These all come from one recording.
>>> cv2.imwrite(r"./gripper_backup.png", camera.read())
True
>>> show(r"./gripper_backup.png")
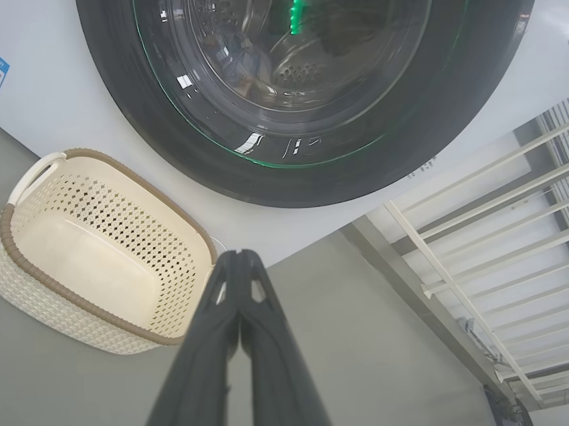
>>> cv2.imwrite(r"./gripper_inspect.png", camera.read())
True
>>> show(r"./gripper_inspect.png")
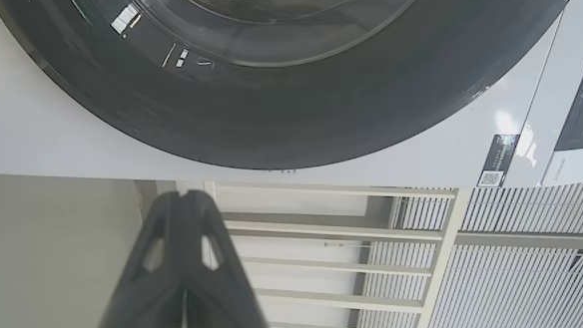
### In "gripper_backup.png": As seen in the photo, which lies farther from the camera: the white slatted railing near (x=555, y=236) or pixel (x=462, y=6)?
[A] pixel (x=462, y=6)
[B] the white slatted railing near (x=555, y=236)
B

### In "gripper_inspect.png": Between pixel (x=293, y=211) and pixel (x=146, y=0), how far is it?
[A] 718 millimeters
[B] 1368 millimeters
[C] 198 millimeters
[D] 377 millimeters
B

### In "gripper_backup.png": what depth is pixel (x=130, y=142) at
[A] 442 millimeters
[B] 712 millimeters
A

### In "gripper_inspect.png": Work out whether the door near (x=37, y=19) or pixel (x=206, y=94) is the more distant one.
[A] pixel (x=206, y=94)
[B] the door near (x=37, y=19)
A

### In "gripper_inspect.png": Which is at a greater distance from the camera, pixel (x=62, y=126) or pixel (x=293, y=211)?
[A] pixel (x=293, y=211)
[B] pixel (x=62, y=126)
A

